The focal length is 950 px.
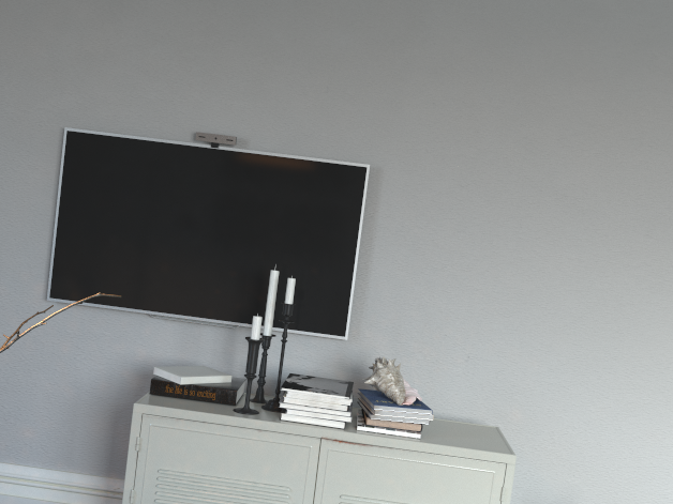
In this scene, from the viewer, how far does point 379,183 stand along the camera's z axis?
3.29 m

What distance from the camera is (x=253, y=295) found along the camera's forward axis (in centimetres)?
328

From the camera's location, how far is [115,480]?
11.0 ft

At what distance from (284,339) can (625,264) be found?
1.21m

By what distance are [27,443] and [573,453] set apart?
1937 millimetres

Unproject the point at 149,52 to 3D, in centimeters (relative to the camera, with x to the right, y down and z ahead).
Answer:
(-65, -69, 330)

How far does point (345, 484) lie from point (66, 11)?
6.14 ft

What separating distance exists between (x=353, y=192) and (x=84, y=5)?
44.7 inches

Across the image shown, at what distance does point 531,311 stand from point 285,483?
106 cm

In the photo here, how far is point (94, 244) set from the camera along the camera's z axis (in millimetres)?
3292

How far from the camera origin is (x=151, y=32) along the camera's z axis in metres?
3.29

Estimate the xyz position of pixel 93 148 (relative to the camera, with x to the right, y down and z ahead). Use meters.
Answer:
(-0.84, -0.36, 3.28)

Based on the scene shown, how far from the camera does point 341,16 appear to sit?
3272 mm

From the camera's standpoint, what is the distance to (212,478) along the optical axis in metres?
2.82

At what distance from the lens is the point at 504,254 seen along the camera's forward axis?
129 inches

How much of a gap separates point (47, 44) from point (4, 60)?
0.16m

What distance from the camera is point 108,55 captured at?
130 inches

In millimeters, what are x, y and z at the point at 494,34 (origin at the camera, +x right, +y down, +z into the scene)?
(534, -735, 3257)
